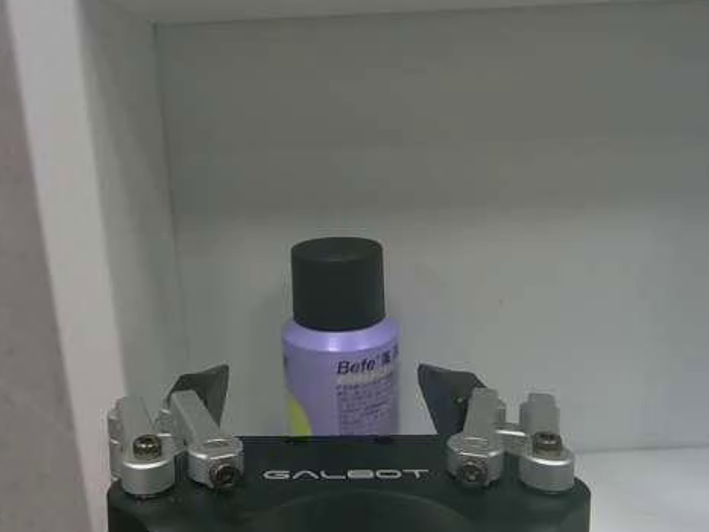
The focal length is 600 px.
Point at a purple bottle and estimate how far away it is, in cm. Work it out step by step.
Position in the image: (339, 336)
Endpoints: (283, 335), (398, 335)
Apparent size = 398 - 283 = 115 px
Actual size ≈ 4.1 cm
Distance from the camera = focal length × actual size / apparent size = 600 × 4.1 / 115 = 21.4 cm
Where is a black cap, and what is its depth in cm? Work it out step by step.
Position in the image: (339, 272)
Endpoints: (336, 237), (340, 330)
Apparent size = √((340 - 336)² + (330 - 237)²) = 93 px
Actual size ≈ 3.4 cm
Distance from the camera = focal length × actual size / apparent size = 600 × 3.4 / 93 = 21.9 cm
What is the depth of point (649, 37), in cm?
23.4
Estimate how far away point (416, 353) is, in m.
0.265
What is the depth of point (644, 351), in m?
0.266
